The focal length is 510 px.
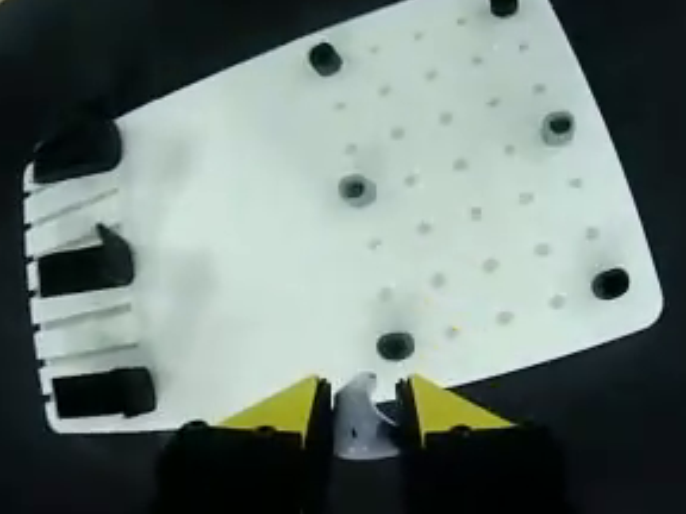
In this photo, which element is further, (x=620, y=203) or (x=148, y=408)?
(x=148, y=408)

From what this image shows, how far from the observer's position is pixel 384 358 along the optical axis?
0.18 m

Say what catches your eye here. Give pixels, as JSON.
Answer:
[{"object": "small pale earbud", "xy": [363, 422]}]

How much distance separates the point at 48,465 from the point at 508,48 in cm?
32.7

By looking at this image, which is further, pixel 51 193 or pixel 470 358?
pixel 51 193

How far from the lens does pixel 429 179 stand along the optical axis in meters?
0.19

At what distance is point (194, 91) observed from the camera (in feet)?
0.74

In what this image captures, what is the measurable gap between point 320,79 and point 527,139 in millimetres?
91

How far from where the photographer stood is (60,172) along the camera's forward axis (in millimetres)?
221

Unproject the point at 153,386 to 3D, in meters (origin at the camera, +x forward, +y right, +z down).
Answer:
(0.212, -0.085, 0.060)

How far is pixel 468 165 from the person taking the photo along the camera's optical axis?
0.18 meters

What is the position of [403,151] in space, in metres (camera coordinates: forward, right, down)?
(0.192, 0.023, -0.041)

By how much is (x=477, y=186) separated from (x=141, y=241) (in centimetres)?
15.3

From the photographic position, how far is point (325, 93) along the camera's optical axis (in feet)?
0.67

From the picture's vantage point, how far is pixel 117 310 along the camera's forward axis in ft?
0.75

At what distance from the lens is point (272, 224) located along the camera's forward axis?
206 mm

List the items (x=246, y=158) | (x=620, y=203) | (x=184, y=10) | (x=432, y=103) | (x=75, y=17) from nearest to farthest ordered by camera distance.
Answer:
(x=620, y=203) → (x=432, y=103) → (x=246, y=158) → (x=184, y=10) → (x=75, y=17)

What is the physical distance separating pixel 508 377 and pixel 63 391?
0.640 feet
